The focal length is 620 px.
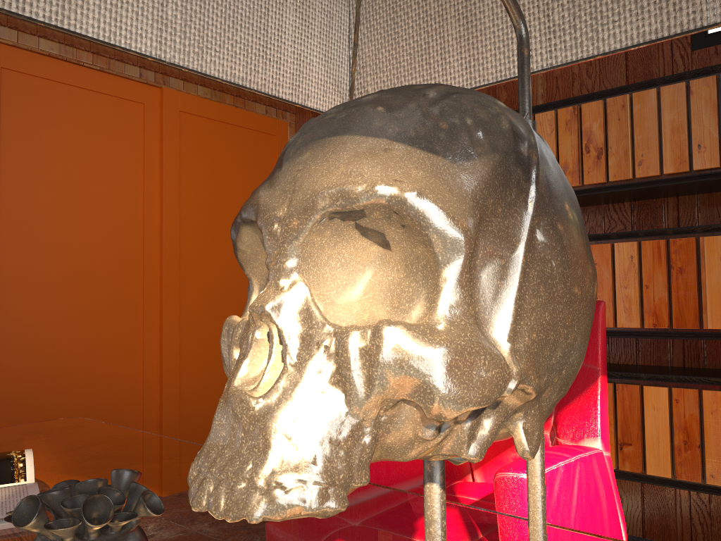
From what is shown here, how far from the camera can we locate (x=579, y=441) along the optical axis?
1.42 meters

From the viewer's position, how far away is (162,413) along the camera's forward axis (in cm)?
310

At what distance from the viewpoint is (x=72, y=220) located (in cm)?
284

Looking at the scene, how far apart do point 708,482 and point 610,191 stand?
105cm

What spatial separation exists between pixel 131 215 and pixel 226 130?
0.76m

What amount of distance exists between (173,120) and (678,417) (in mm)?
2646

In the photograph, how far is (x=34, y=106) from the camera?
2733mm

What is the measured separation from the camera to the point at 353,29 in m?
0.46

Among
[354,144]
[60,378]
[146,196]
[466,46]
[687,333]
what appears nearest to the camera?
[354,144]

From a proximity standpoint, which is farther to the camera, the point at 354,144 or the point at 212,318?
the point at 212,318

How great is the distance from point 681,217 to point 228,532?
2201 millimetres

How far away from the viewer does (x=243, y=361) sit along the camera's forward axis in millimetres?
198

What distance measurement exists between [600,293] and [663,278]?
0.23m

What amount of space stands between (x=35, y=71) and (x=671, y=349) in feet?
9.54

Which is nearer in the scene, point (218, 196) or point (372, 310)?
point (372, 310)

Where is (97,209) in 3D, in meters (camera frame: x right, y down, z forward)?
(-1.23, -0.29, 2.93)

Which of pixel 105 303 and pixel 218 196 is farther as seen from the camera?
pixel 218 196

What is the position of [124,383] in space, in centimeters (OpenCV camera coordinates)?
(-113, 54, 300)

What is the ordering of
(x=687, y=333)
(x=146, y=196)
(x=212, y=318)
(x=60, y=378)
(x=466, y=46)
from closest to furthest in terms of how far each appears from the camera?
(x=466, y=46), (x=687, y=333), (x=60, y=378), (x=146, y=196), (x=212, y=318)

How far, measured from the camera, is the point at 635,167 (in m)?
2.26

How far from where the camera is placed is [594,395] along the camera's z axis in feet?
4.59

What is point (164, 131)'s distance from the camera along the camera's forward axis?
3173 mm

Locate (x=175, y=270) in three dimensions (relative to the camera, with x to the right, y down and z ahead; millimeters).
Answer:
(-944, 2, 3189)
